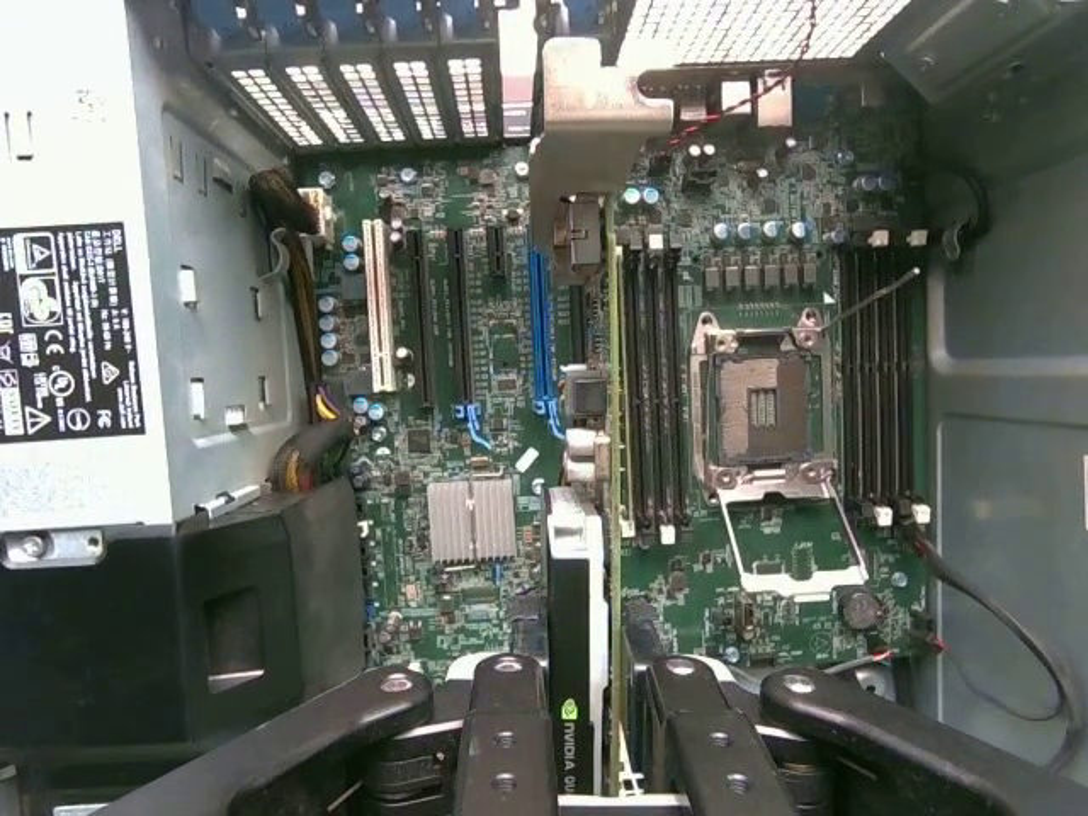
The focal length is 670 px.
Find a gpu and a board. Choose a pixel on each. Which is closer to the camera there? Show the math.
Gpu: pixel (573, 580), depth ≈ 12.6 cm
Board: pixel (772, 561), depth ≈ 36.2 cm
Comparison: 12.6 < 36.2
Closer: gpu
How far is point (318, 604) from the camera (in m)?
0.27
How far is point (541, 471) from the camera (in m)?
0.35
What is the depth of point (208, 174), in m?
0.25
